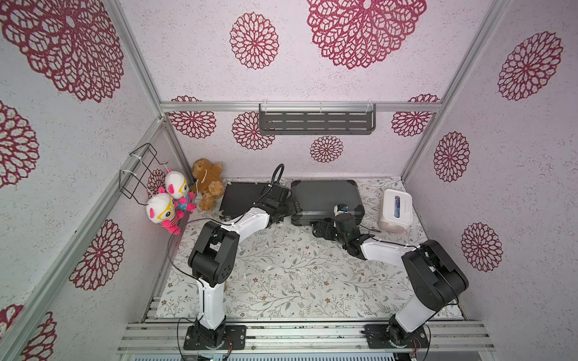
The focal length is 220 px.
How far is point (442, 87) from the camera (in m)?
0.905
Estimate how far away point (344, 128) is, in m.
0.960
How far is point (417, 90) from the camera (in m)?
0.914
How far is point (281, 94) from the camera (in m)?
0.929
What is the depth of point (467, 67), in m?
0.818
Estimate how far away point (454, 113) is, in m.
0.914
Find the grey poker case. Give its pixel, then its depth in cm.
(318, 200), 100.8 cm
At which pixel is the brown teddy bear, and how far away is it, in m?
(209, 186), 1.006 m
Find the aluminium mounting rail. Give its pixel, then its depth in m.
(310, 336), 0.769 m
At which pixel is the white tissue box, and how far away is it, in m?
(396, 214), 1.015 m
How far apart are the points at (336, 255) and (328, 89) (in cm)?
69.0
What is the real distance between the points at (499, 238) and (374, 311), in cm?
47.7
